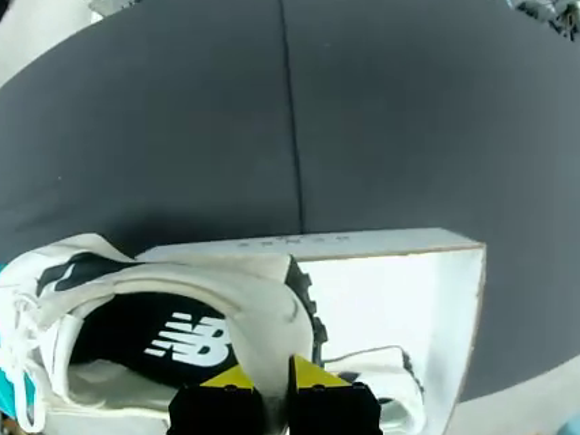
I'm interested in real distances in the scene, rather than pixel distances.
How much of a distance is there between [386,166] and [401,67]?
136 mm

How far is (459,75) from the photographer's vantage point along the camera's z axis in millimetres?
307

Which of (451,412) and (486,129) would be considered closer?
(451,412)

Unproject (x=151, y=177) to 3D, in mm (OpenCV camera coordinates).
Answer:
(-179, -56, 341)

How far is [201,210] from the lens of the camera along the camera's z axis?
34.2 centimetres

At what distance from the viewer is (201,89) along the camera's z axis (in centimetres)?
32.6

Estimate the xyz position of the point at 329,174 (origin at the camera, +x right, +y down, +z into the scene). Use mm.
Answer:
(46, -50, 331)

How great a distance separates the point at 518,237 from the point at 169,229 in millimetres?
495

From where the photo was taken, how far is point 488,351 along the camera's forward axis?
0.347m

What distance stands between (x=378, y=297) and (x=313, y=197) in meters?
0.149

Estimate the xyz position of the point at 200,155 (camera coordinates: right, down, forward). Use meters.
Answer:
(-0.109, -0.078, 0.335)

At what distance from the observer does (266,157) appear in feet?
1.090

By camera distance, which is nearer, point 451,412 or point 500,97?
point 451,412

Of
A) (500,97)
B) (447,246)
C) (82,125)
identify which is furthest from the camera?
(82,125)

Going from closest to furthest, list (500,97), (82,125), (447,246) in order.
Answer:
1. (447,246)
2. (500,97)
3. (82,125)

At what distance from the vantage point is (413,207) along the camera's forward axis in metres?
0.331

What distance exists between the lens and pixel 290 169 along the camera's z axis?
1.092 ft

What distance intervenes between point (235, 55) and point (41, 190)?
1.260ft

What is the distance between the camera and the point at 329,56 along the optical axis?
31.5 cm

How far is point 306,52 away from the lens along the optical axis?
316 millimetres

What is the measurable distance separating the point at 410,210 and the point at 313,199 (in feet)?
0.399

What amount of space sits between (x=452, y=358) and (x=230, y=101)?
1.339ft

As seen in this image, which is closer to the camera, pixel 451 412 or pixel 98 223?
pixel 451 412
